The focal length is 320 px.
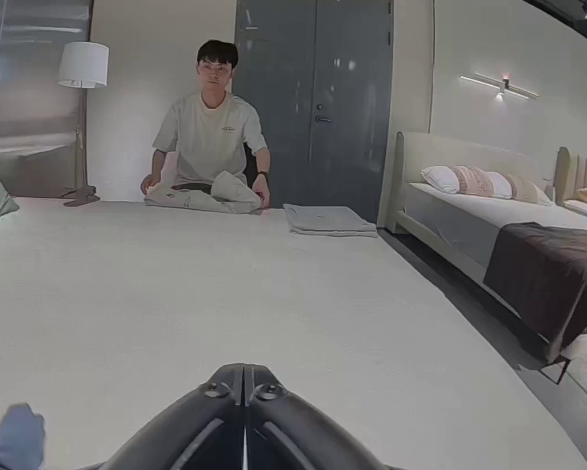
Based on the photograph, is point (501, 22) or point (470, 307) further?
point (501, 22)

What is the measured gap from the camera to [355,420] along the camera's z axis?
35.4cm

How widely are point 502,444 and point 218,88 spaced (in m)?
1.597

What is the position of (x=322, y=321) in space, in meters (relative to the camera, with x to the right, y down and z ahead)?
(0.054, 0.152, 0.565)

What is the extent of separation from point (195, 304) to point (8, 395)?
0.355 m

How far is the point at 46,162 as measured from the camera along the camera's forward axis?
6.266 feet

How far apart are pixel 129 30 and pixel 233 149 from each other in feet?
6.296

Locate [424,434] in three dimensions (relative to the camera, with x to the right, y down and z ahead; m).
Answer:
(0.166, 0.241, 0.332)

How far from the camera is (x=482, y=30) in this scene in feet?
8.504

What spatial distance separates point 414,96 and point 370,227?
2297 millimetres

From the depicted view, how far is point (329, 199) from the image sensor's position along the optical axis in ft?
9.772

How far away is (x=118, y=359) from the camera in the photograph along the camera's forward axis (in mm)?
391

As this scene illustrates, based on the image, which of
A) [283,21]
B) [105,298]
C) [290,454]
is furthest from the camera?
[283,21]

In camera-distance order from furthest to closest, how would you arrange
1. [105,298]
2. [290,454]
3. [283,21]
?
[283,21] → [105,298] → [290,454]

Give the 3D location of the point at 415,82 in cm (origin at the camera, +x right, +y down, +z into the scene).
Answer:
(118.6, -141.0, 273.1)

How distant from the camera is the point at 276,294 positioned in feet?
2.099

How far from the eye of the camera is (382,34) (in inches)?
100.75

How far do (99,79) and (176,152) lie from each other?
1002 mm

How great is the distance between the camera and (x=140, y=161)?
2586mm

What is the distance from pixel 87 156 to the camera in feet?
8.129

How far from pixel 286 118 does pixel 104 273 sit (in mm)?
2369

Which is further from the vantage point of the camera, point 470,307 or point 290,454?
point 470,307

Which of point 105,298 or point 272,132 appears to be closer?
point 105,298
